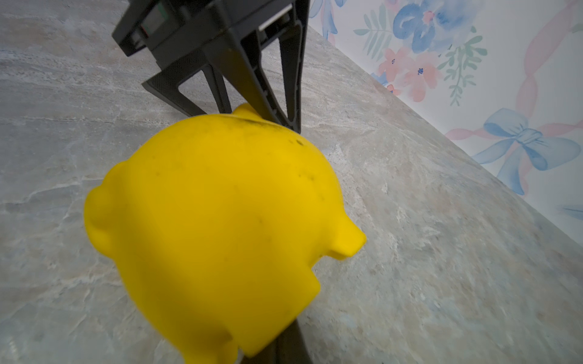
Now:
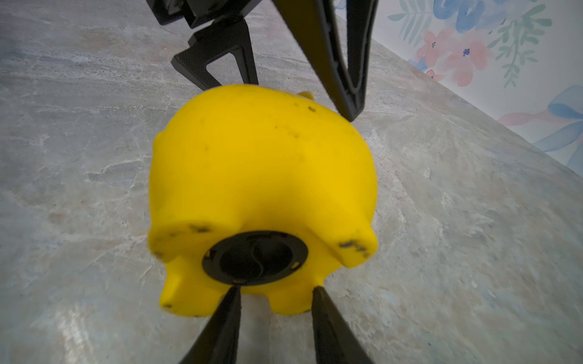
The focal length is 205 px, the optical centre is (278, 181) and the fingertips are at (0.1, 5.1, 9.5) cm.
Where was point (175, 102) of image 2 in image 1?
[126, 113]
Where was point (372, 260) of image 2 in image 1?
[332, 282]
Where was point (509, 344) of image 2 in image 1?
[450, 352]
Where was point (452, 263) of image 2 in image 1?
[404, 277]
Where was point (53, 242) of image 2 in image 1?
out of view
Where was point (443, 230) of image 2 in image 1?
[397, 245]
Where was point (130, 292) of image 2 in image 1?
[56, 352]
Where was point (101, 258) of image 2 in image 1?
[18, 312]
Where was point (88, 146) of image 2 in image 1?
[7, 167]
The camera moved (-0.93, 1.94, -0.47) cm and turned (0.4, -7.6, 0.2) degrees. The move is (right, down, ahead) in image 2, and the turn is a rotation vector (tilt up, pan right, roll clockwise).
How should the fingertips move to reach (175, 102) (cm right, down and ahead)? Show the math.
Same point in image 1: (126, 113)
Lens distortion: small, but non-square pixels can throw off triangulation
Depth by eye ≈ 21.5 cm
Right of the camera ≈ -10.8 cm
Down from the camera ≈ -7.7 cm
From the fingertips = (right, down, depth) - fingertips = (-10.8, -7.7, 21.5) - (0.1, 5.1, 9.5) = (-10.9, -12.8, 12.0) cm
Would closing now pinch that exact spot? no
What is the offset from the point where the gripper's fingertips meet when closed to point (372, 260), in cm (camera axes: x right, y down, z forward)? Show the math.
Same point in image 1: (332, 282)
Lens distortion: small
With the camera's turn undone = (332, 282) rotated by (-0.4, 7.6, -0.2) degrees = (363, 288)
Shift in y = 288 - 260 = 28 px
Pixels from centre = 288 - 181 = 107 px
Depth = (focal length * move down - pixels from centre * move ahead) / shift = (205 * 1.94 - 107 * (-0.47)) / 28 = (397.7 - (-50.29)) / 28 = 447.99 / 28 = 16.0 cm
Right of the camera ≈ 7.3 cm
Down from the camera ≈ 5.8 cm
From the fingertips = (right, down, depth) - fingertips = (7.3, 5.8, 16.0) - (0.1, 5.1, 9.5) = (7.2, 0.7, 6.5) cm
Would closing now pinch that exact spot? no
